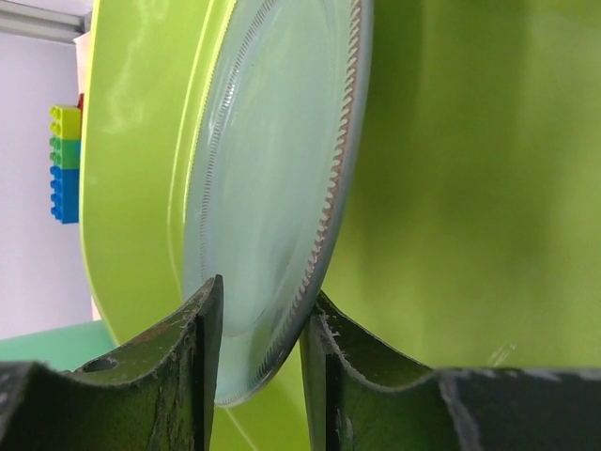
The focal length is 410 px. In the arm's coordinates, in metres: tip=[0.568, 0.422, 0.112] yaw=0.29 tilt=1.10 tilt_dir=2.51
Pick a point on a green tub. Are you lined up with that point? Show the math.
Green tub: pixel (484, 188)
Where the gripper would land if it went straight down: (379, 263)
Gap right in the image: about 0.047 m
Gap up in the image: about 0.036 m
Image right, in the arm's axes = (cos(yaw), sin(yaw)) = (cos(0.29), sin(0.29)) = (0.958, 0.286)
Image up, in the arm's axes = (-sin(yaw), cos(yaw)) = (-0.286, 0.958)
Move = gap right * image right + gap up * image up = 0.047 * (0.958, 0.286) + 0.036 * (-0.286, 0.958) = (0.035, 0.048) m
Goal = tip + move = (0.568, 0.422) + (0.035, 0.048) = (0.603, 0.470) m
Distance to move = sqrt(0.035^2 + 0.048^2) = 0.059 m
Lined up (within 0.02 m)? 0.059 >= 0.02, so no
